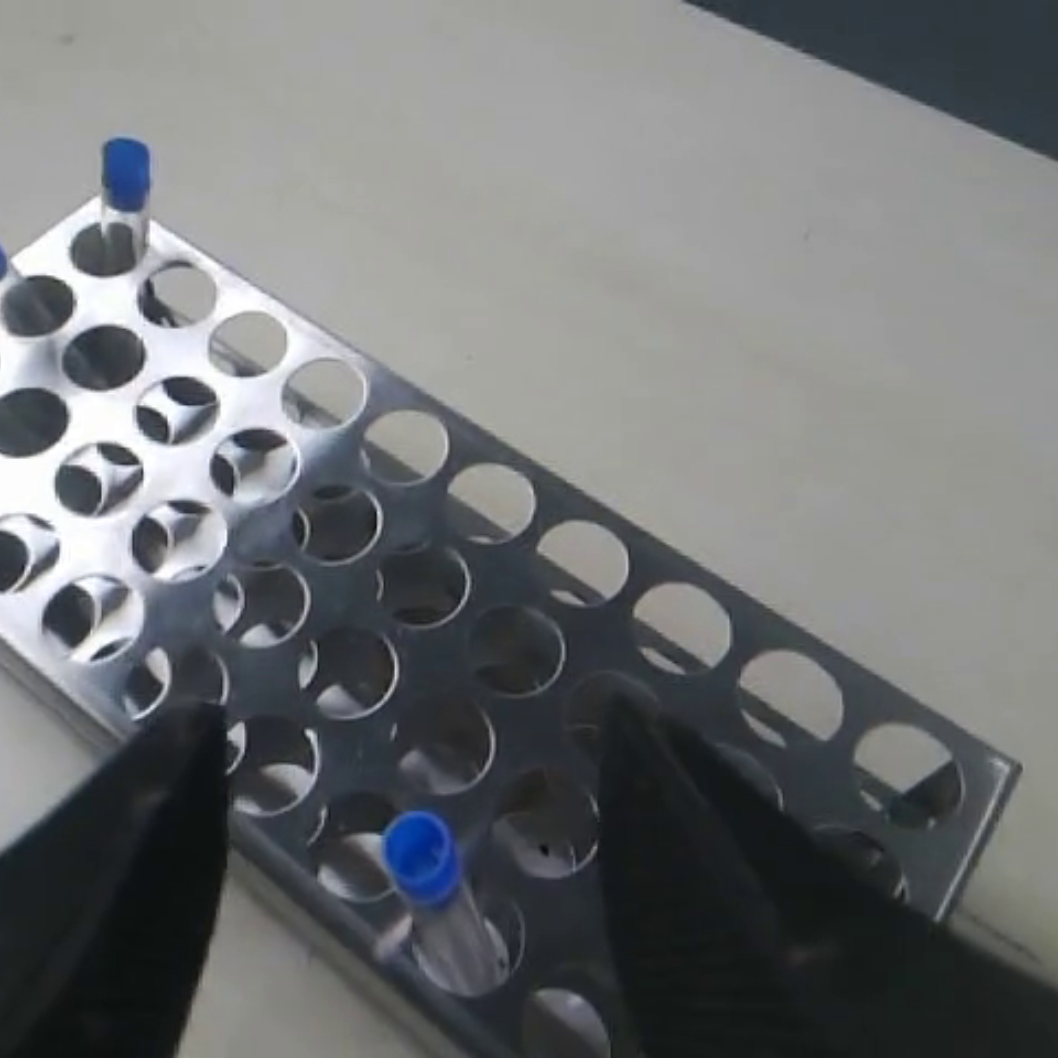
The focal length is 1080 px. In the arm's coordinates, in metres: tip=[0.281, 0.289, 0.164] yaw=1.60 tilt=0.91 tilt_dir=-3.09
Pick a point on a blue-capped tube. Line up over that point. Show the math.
Blue-capped tube: pixel (461, 953)
Where the gripper would land: (420, 892)
Gap right in the image ≈ 0.007 m
Gap up in the image ≈ -0.005 m
Image right, in the arm's axes = (cos(yaw), sin(yaw)) = (cos(1.60), sin(1.60)) = (-0.029, 1.000)
Image up, in the arm's axes = (-sin(yaw), cos(yaw)) = (-1.000, -0.029)
Move = gap right · image right + gap up · image up = 0.007 · (-0.029, 1.000) + (-0.005) · (-1.000, -0.029) = (0.005, 0.007) m
New position = tip + move = (0.281, 0.289) + (0.005, 0.007) = (0.286, 0.296) m
Distance to move = √(0.005² + 0.007²) = 0.009 m
Lined up already (within 0.02 m)? 0.009 < 0.02, so yes
